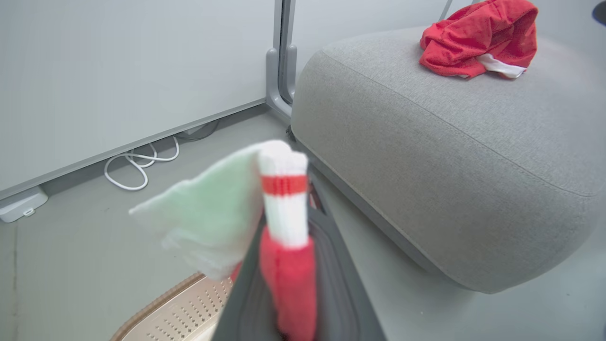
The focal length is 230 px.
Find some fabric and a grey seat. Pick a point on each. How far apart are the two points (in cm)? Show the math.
Fabric: at (491, 29), depth ≈ 33.9 cm
Grey seat: at (464, 157), depth ≈ 31.0 cm
Gap in the image plane ≈ 21.0 cm
Depth gap = 33.9 - 31.0 = 2.9 cm
Distance = √(gap in the image plane² + depth gap²) = √(21.0² + 2.9²) = 21.2 cm
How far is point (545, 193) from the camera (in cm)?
26.3
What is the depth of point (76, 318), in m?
0.378
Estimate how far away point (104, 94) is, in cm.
47.7
